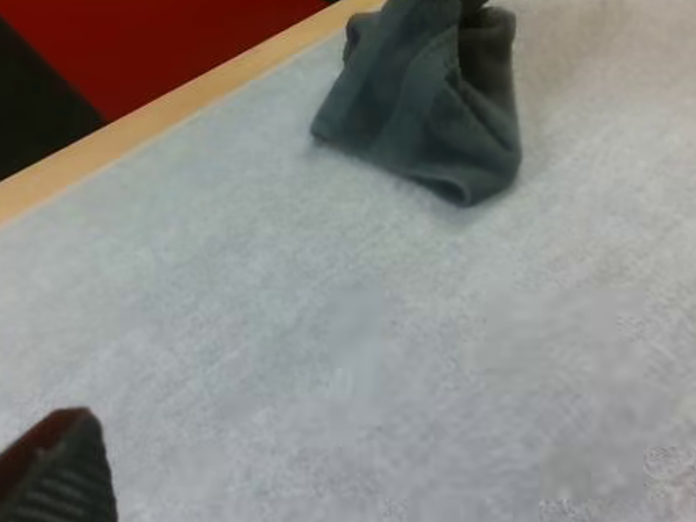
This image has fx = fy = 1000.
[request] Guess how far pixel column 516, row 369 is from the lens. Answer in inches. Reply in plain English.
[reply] Measured from the camera, pixel column 516, row 369 is 18.6 in away.
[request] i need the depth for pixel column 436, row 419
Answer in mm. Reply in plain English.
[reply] Pixel column 436, row 419 has a depth from the camera of 457 mm.
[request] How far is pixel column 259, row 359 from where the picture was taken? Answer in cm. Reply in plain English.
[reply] The camera is separated from pixel column 259, row 359 by 49.8 cm.
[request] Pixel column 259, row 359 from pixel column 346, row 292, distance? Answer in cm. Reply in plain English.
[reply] Between pixel column 259, row 359 and pixel column 346, row 292, the distance is 6.0 cm.
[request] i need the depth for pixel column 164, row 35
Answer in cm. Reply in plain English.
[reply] Pixel column 164, row 35 appears at a camera distance of 88.7 cm.
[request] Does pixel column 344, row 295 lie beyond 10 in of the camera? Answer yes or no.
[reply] Yes
